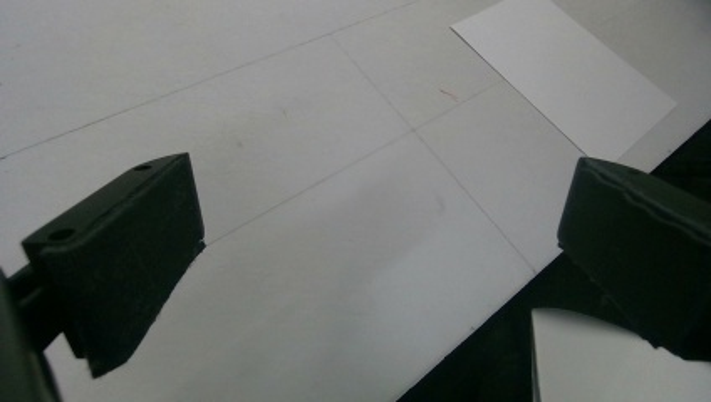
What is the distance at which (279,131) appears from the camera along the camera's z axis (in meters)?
0.207

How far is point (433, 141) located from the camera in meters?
0.221

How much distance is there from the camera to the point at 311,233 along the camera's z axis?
18.3cm

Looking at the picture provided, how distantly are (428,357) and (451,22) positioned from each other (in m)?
0.234

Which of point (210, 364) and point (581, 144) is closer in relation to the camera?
point (210, 364)

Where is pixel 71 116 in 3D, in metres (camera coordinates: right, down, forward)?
(-0.149, -0.044, 0.190)

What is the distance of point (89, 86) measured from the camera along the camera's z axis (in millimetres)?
199

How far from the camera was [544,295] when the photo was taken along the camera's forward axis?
20.8cm

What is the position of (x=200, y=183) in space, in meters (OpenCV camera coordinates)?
(-0.078, -0.009, 0.185)

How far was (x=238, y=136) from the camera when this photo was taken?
201 mm

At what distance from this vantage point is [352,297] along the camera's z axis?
17.3 cm

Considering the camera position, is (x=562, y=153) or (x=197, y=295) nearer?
(x=197, y=295)

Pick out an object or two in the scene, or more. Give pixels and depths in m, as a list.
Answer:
- paper (564, 76): 0.265 m

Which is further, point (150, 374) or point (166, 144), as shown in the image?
point (166, 144)

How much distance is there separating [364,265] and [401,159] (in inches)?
2.66

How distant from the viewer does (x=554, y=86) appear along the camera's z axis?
0.258 meters

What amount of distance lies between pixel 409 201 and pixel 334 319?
0.246 ft

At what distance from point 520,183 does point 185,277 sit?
0.190 meters
